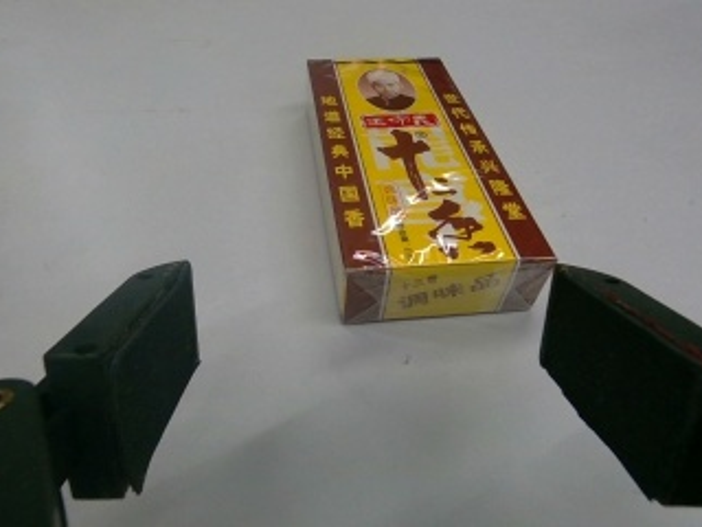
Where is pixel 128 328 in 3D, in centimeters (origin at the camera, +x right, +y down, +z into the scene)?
(-3.3, 1.0, 6.8)

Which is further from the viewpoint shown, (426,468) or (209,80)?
(209,80)

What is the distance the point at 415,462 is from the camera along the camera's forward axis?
0.377 feet

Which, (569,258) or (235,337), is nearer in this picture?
(235,337)

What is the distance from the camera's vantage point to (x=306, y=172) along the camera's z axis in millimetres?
185

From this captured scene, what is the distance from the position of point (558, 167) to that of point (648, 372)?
14.3 cm

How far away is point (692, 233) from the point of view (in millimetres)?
177

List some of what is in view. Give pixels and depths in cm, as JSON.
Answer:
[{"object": "box", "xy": [428, 203], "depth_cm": 14.1}]

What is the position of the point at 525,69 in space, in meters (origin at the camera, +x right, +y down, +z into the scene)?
(0.092, -0.103, 0.257)

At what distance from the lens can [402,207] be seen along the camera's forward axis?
0.139 metres

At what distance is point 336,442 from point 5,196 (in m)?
0.148

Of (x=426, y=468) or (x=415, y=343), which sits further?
(x=415, y=343)

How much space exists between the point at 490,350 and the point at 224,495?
0.080 metres

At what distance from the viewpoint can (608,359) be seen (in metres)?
0.080

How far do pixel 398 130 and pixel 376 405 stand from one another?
0.093 m

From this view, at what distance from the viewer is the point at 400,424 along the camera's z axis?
12.1cm

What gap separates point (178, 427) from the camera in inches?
4.53

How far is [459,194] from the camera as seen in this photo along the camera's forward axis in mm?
145
